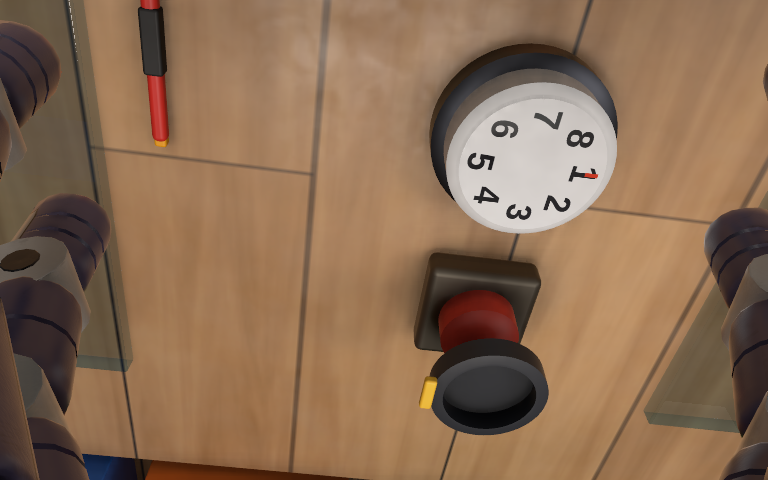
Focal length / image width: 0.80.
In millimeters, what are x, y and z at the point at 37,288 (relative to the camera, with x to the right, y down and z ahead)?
(-97, 14, 172)

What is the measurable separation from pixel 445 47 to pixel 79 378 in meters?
0.420

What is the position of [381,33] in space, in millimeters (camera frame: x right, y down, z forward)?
(-1, -123, 366)

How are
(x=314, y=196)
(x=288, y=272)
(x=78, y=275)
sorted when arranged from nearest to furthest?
1. (x=78, y=275)
2. (x=314, y=196)
3. (x=288, y=272)

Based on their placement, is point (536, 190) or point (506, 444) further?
point (506, 444)

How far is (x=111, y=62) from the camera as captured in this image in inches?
14.89

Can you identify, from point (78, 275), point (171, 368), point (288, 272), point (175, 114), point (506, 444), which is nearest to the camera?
point (78, 275)

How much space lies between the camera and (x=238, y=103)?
392 mm

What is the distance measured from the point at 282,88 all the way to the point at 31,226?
214mm

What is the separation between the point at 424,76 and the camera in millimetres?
381

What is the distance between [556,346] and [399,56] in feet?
0.906

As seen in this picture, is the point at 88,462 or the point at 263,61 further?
the point at 88,462

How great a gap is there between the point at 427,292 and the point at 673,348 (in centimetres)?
22.3

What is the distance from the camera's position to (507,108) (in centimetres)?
34.1

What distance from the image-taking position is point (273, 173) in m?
0.421

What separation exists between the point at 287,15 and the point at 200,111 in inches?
3.38

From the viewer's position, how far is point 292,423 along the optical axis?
1.873ft

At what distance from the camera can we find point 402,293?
48.0 cm

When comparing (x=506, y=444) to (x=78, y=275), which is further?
(x=506, y=444)

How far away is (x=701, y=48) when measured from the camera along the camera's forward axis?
0.369m

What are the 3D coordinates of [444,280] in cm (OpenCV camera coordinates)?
(4.3, 2.9, 43.9)

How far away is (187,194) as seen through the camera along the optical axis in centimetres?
43.1

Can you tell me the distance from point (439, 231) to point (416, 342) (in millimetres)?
92
